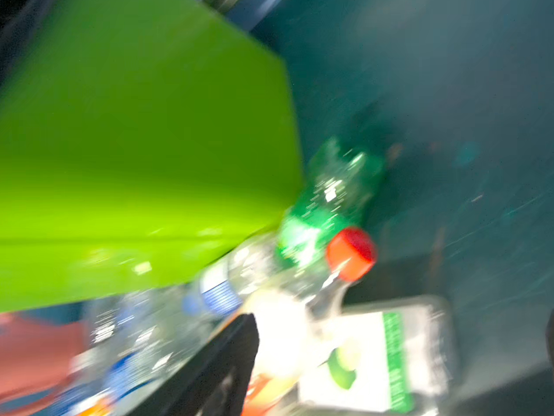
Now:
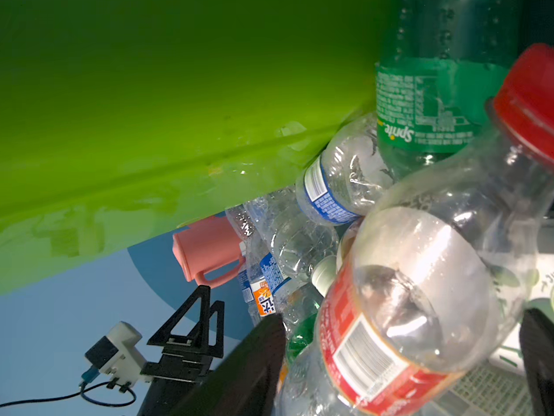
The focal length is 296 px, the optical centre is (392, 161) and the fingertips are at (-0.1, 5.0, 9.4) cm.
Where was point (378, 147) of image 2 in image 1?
[273, 254]
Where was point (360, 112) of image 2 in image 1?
[264, 230]
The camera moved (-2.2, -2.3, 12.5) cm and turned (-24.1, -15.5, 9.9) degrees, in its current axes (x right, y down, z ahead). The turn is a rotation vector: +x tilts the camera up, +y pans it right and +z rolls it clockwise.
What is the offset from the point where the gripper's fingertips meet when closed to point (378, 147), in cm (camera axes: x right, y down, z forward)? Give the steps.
In image 1: (273, 254)
Lens distortion: small, but non-square pixels can throw off triangulation
Depth ≈ 15.2 cm
Right of the camera = (x - centre x) * depth / focal length = (378 - 392) * 15.2 / 296 = -0.7 cm
Down from the camera = (y - centre y) * depth / focal length = (147 - 161) * 15.2 / 296 = -0.7 cm
From the fingertips = (right, down, depth) - fingertips = (-0.7, -0.7, 15.2) - (-0.1, 5.0, 9.4) = (-0.6, -5.7, 5.8) cm
Would closing now pinch that exact spot? no
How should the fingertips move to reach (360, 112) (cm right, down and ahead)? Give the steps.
In image 1: (264, 230)
Lens distortion: small
Corrected for the turn = (264, 230) rotated by (24.1, 15.5, -9.9) degrees = (355, 116)
Parallax in x = 355 - 360 = -5 px, too small to triangulate
Depth ≈ 17.8 cm
Right of the camera ≈ -1.9 cm
Down from the camera ≈ -2.7 cm
From the fingertips = (right, down, depth) - fingertips = (-1.9, -2.7, 17.8) - (-0.1, 5.0, 9.4) = (-1.8, -7.7, 8.4) cm
Would closing now pinch that exact spot? no
